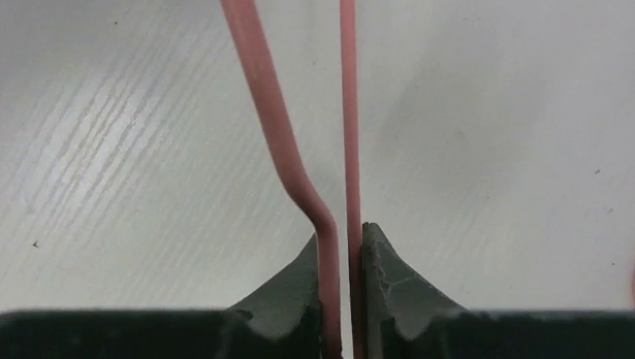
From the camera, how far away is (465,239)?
18.9cm

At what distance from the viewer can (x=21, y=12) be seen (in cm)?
15.4

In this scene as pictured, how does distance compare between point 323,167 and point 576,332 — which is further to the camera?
point 323,167

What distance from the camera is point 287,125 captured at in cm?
17.1

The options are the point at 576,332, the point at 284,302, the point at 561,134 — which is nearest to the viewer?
the point at 576,332

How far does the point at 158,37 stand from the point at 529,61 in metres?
0.144

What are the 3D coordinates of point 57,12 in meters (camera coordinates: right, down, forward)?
(-0.086, -0.056, 0.155)

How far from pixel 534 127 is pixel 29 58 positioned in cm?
19.2

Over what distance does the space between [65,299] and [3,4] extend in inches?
4.13

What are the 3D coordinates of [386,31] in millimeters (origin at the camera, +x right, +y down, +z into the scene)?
(27, -57, 169)

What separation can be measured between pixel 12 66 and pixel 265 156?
8.9 centimetres

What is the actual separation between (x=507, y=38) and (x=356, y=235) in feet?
0.331

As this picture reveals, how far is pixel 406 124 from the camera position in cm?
17.6

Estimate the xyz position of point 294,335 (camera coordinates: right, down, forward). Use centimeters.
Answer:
(-0.2, 1.4, 4.1)

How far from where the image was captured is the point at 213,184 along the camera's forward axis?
0.565 feet

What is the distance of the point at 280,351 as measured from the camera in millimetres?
44

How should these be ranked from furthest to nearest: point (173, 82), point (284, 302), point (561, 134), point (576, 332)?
point (561, 134), point (173, 82), point (284, 302), point (576, 332)

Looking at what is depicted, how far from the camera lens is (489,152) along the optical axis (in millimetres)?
183

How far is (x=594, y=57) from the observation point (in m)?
0.181

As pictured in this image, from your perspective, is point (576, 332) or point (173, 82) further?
point (173, 82)

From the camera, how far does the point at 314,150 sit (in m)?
0.174

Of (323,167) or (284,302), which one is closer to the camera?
(284,302)
